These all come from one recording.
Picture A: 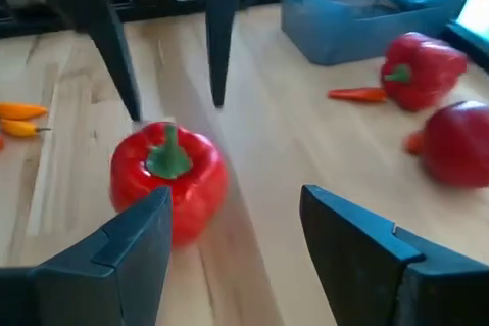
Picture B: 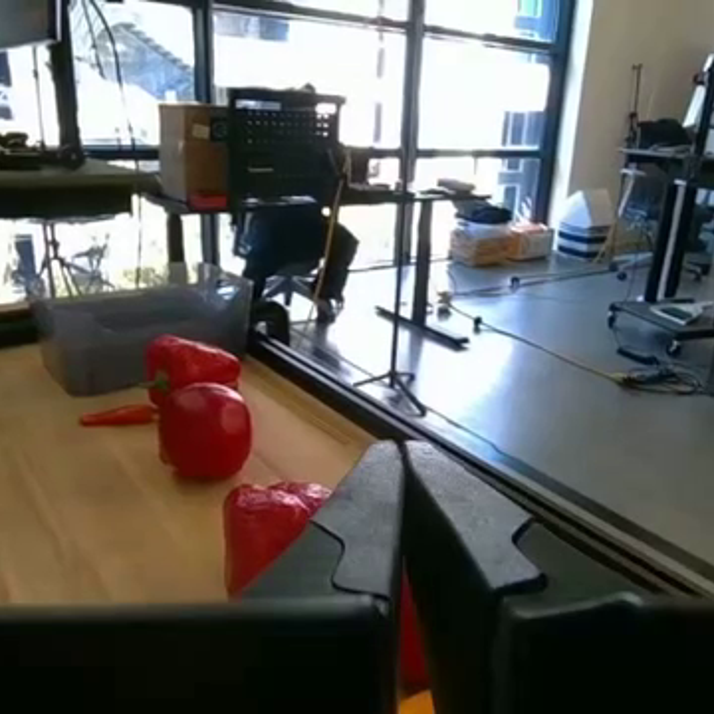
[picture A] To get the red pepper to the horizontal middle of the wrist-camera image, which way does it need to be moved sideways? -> Right
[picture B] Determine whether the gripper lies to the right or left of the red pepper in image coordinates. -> Right
